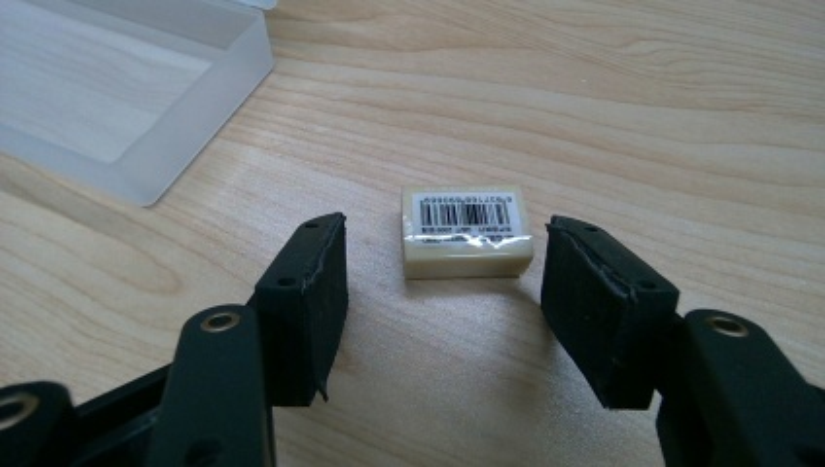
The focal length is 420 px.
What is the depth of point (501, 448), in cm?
9.4
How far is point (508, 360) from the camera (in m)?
0.104
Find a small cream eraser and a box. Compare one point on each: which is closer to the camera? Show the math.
Small cream eraser: at (467, 232), depth ≈ 10.6 cm
Box: at (146, 107), depth ≈ 14.0 cm
Compare the depths: 10.6 < 14.0
Answer: small cream eraser
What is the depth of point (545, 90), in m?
0.152
